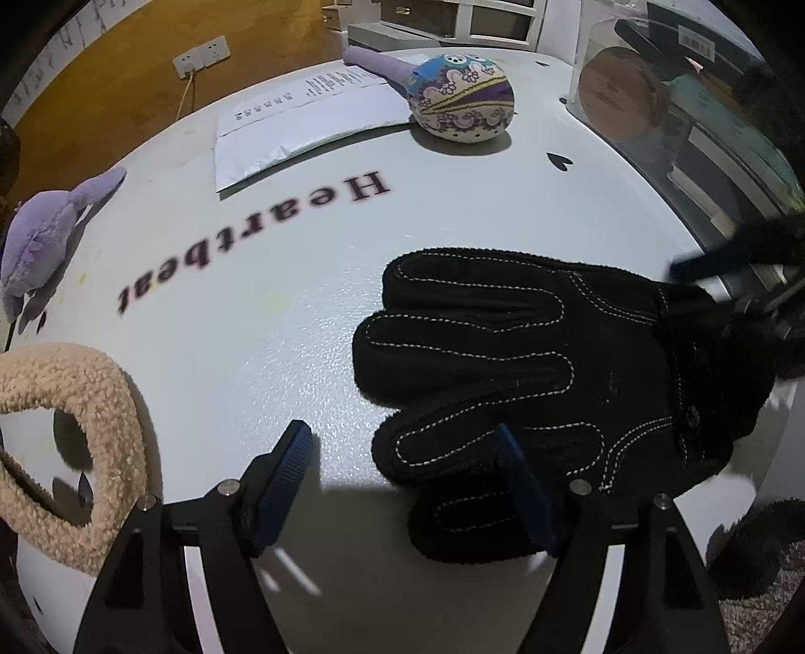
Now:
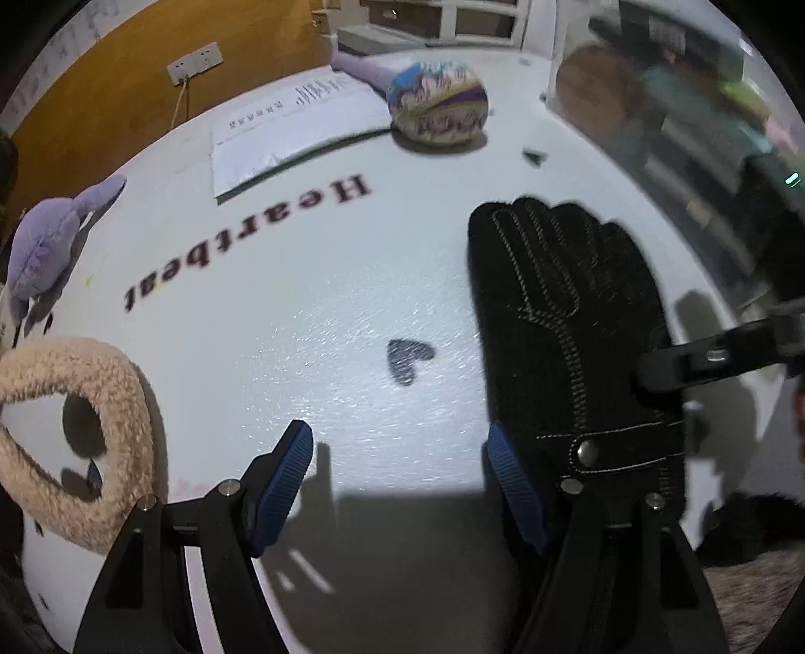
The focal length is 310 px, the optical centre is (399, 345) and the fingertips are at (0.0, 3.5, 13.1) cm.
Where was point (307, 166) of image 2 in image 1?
[319, 160]
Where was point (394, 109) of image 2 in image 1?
[415, 103]
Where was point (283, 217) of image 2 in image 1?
[291, 214]
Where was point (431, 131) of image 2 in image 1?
[455, 127]
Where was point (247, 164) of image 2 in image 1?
[253, 157]
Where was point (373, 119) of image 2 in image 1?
[390, 114]
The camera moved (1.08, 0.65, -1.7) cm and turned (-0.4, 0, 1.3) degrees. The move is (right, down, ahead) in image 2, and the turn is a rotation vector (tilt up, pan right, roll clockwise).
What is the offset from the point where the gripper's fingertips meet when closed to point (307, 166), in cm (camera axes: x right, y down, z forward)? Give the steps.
Same point in image 1: (319, 160)
Lens distortion: too large to triangulate
Estimated depth ≈ 20.6 cm
Right of the camera ≈ -7.3 cm
Down from the camera ≈ -14.0 cm
Offset = (right, down, depth) − fingertips = (-7.3, -14.0, 20.6) − (0.0, 3.5, 13.1) = (-7.3, -17.5, 7.5) cm
Between the fingers? no
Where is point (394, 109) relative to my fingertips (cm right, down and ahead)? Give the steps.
Same point in image 1: (415, 103)
Lens distortion: too large to triangulate
Estimated depth ≈ 17.9 cm
Right of the camera ≈ -0.4 cm
Down from the camera ≈ -17.3 cm
Offset = (right, down, depth) − fingertips = (-0.4, -17.3, 17.9) − (0.0, 3.5, 13.1) = (-0.4, -20.8, 4.8) cm
Between the fingers? no
